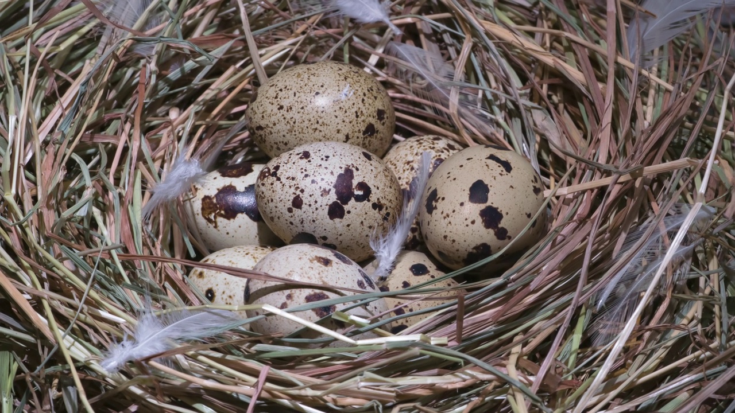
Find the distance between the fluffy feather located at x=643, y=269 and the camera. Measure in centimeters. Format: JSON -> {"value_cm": 16.3}
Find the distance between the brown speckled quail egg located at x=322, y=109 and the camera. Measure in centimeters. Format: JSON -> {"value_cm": 19.2}
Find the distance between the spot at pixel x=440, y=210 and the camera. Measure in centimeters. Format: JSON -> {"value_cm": 18.1}
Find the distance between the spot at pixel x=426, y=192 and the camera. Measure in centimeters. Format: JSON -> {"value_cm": 19.0}
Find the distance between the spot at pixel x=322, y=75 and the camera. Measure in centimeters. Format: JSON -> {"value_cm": 19.4}
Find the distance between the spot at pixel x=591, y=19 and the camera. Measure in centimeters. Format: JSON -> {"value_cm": 20.0}
